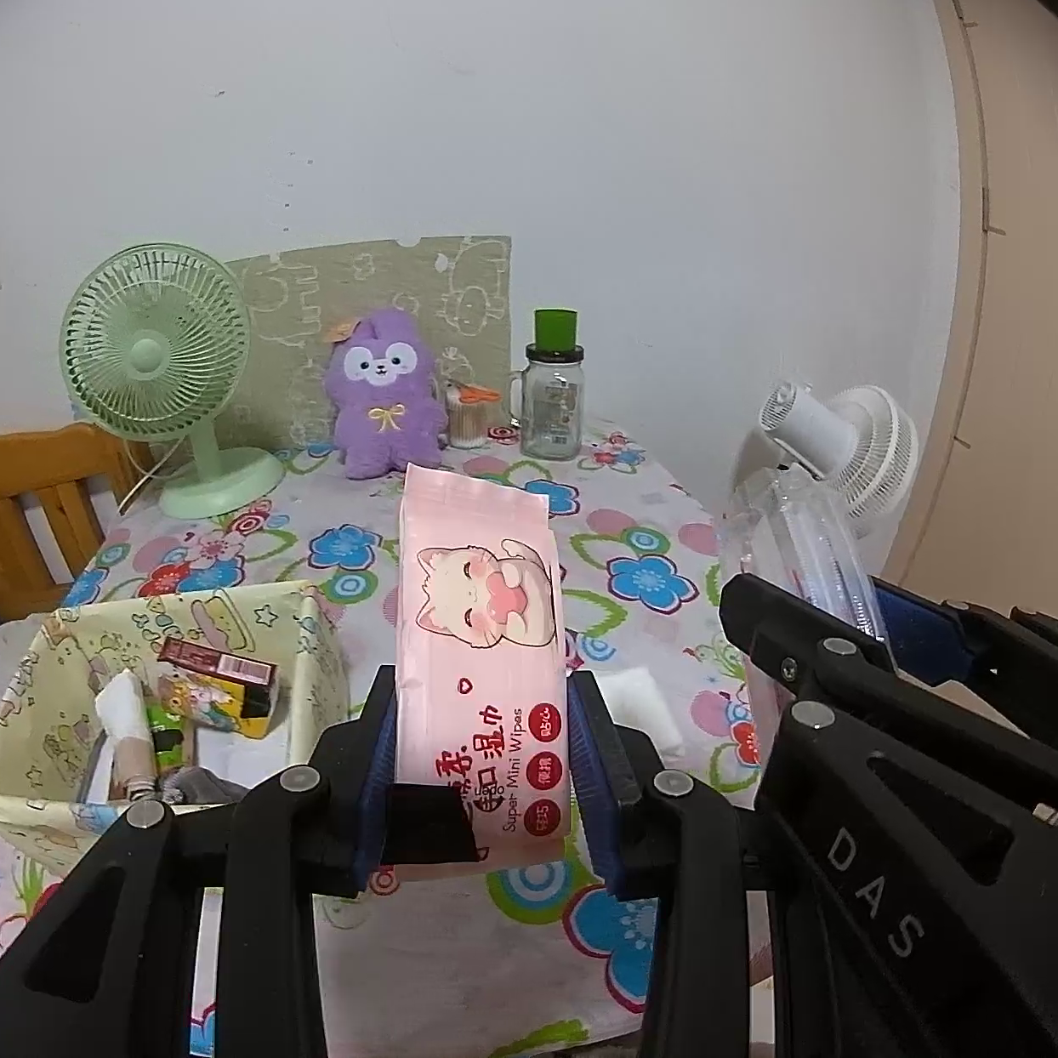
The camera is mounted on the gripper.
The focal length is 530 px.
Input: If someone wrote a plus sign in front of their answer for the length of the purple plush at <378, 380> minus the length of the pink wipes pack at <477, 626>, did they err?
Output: no
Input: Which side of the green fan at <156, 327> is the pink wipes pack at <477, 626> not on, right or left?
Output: left
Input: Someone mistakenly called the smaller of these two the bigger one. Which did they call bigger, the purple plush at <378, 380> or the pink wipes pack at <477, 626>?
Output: the pink wipes pack
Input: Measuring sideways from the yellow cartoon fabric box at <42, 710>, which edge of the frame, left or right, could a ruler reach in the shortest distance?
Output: left
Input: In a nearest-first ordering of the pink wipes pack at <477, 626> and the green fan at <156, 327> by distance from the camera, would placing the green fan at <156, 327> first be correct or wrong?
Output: wrong
